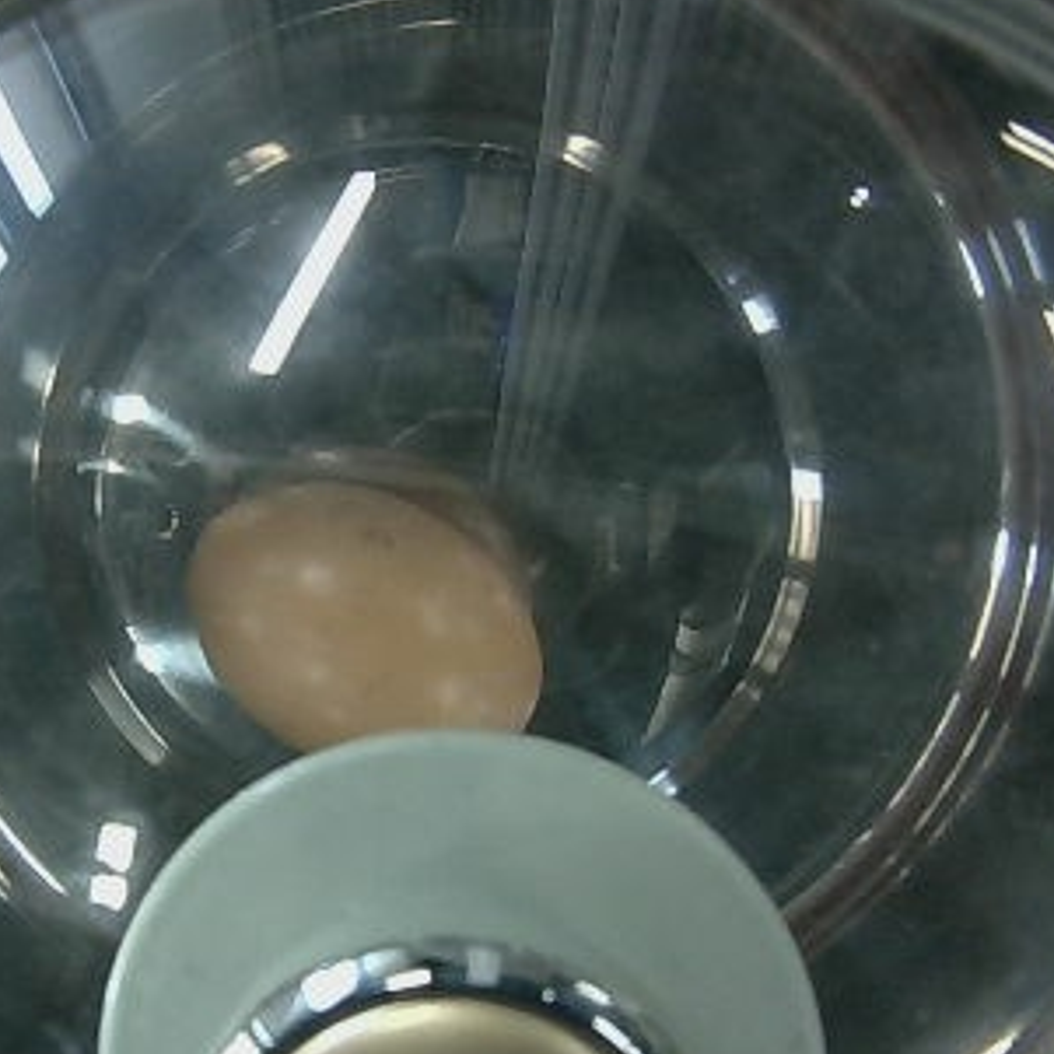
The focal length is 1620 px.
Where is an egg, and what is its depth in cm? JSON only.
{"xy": [355, 611], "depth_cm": 25.7}
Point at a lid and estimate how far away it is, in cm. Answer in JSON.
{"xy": [737, 313], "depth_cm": 26.5}
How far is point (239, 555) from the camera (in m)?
0.275
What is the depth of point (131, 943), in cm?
16.4
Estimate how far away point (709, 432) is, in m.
0.274
